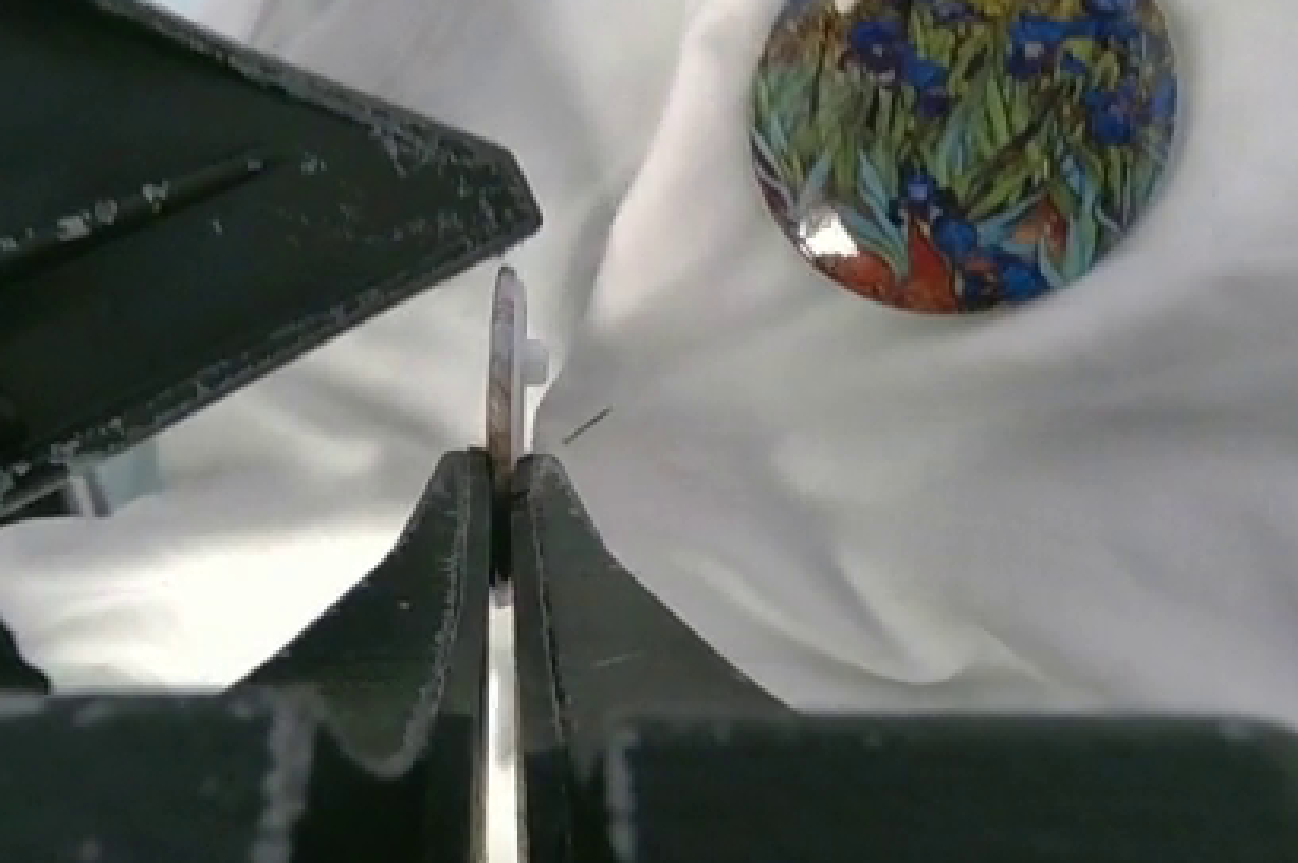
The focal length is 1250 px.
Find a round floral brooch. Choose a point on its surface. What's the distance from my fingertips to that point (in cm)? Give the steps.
Where the fingertips would meet: at (505, 476), depth ~ 14.9 cm
Round floral brooch: at (966, 106), depth ~ 13.0 cm
Ahead = object depth - fingertip depth = 13.0 - 14.9 = -1.9 cm
Right of the fingertips ~ 4.9 cm
Down from the fingertips ~ -4.1 cm
Distance = sqrt(ahead**2 + right**2 + down**2) = sqrt((-1.9)**2 + 4.9**2 + (-4.1)**2) = 6.7 cm
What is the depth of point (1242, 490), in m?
0.118
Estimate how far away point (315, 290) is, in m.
0.154
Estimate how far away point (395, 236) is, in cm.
15.9
